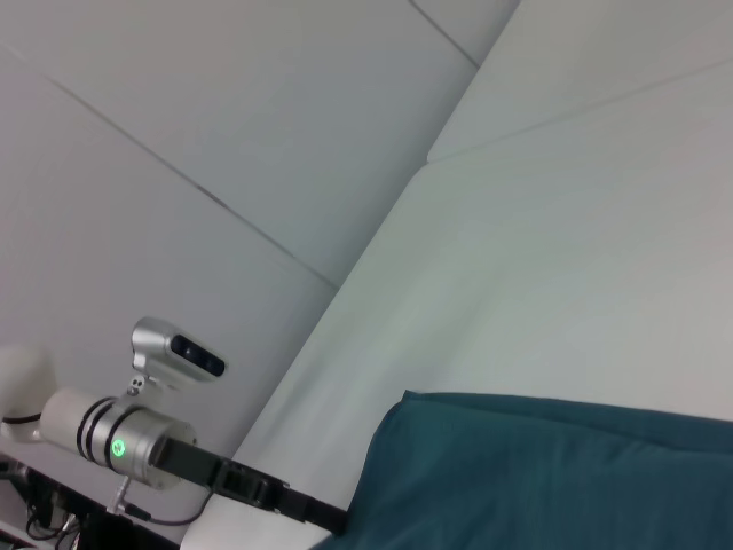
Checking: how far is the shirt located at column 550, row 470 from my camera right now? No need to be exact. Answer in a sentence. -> The scene depth at the shirt located at column 550, row 470 is 0.40 m.
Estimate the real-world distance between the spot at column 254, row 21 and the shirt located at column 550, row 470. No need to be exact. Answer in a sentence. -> As the crow flies, the spot at column 254, row 21 to the shirt located at column 550, row 470 is 0.77 m.
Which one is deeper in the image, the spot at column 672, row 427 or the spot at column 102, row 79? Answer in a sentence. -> Between the spot at column 102, row 79 and the spot at column 672, row 427, the object deeper in the scene is the spot at column 102, row 79.
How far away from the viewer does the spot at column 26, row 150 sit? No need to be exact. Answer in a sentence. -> Relative to the camera, the spot at column 26, row 150 sits at a depth of 0.87 m.
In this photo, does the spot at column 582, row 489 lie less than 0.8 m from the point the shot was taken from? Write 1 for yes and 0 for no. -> 1
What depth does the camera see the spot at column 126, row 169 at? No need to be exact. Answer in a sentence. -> The scene depth at the spot at column 126, row 169 is 0.92 m.
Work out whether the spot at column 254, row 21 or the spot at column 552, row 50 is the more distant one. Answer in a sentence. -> Of the spot at column 254, row 21 and the spot at column 552, row 50, the camera is farther from the spot at column 254, row 21.
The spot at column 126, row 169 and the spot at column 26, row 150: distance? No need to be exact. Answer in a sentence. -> The Euclidean distance from the spot at column 126, row 169 to the spot at column 26, row 150 measures 0.12 m.
